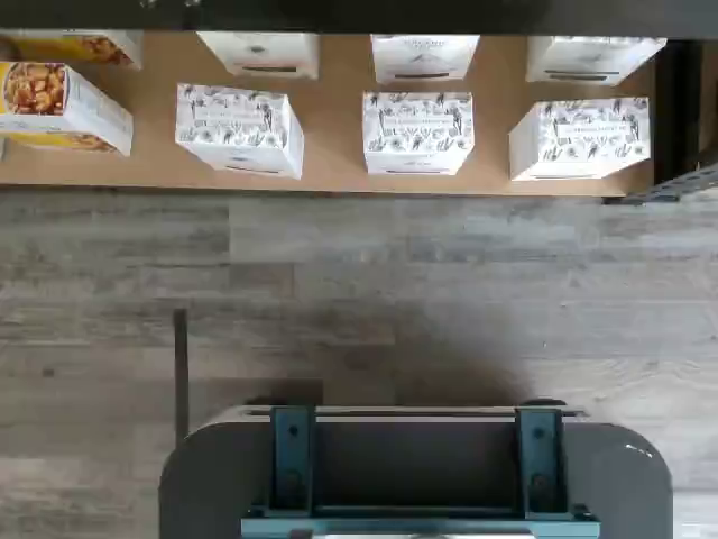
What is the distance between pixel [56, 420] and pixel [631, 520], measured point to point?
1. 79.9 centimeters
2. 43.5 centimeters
1

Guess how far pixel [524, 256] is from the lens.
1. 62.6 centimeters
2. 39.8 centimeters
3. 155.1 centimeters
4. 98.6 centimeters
4

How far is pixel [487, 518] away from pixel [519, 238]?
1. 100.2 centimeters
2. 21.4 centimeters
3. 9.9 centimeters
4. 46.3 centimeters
4

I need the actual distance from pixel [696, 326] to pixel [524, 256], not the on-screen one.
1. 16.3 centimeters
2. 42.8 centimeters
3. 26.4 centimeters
3

